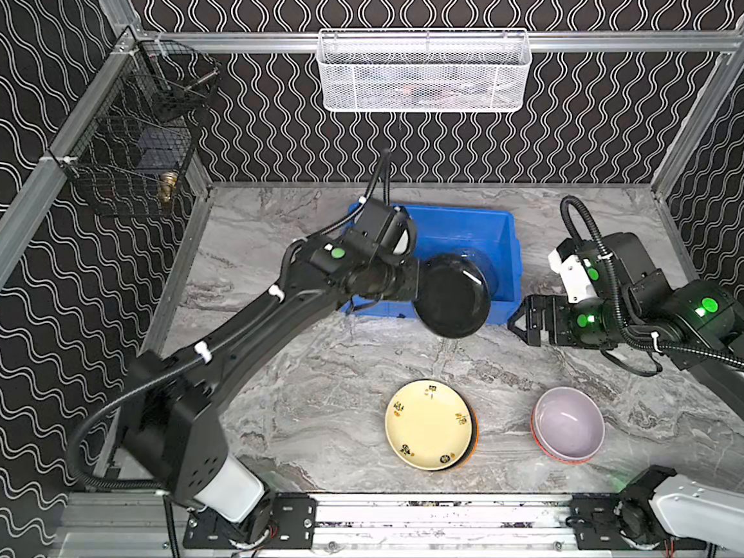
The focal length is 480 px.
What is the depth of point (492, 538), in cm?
74.9
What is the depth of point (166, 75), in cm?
101.4
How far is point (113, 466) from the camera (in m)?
0.84
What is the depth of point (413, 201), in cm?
119.8
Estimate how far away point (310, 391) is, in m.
0.90
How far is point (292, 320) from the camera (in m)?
0.52
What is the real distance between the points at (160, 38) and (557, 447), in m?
1.03
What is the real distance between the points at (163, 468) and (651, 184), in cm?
123.5
